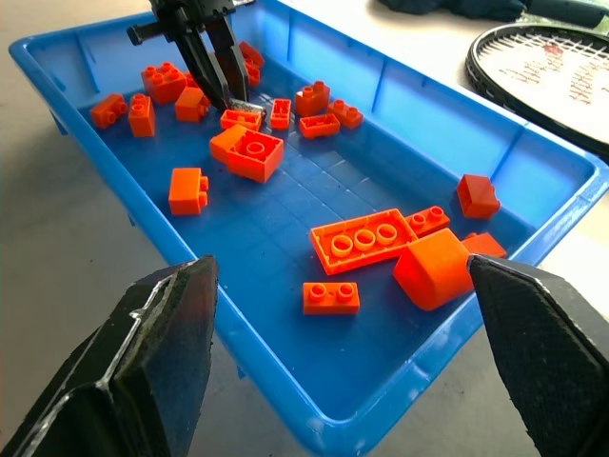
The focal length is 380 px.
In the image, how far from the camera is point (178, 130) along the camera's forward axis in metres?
0.298

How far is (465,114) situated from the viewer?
0.261 meters

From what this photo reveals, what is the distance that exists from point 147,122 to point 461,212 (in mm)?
239

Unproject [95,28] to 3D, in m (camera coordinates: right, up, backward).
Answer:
(-0.160, 0.158, -0.287)

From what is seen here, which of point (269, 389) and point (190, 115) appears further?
point (190, 115)

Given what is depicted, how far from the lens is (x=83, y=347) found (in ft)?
0.198

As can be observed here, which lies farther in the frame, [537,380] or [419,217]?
[419,217]

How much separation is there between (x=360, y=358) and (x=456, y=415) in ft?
0.163

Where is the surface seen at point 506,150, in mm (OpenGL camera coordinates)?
(138, 54, -249)

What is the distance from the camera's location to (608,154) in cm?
29.9

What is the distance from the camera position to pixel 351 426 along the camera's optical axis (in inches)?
4.65

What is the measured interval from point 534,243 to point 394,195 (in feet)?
0.341

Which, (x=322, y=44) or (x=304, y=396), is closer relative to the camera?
(x=304, y=396)

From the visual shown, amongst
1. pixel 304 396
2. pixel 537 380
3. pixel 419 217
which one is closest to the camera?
pixel 537 380

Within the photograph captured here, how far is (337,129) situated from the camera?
0.994 ft

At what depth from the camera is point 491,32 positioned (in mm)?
448

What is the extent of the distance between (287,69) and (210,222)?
20.5cm

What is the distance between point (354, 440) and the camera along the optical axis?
116mm

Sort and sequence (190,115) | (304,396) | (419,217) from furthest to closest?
(190,115) → (419,217) → (304,396)

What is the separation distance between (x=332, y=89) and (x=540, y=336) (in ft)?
1.016

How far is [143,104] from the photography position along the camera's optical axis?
0.287 meters

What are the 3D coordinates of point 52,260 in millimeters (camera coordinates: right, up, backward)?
(-147, -18, -220)

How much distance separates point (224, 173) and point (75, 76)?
153 mm
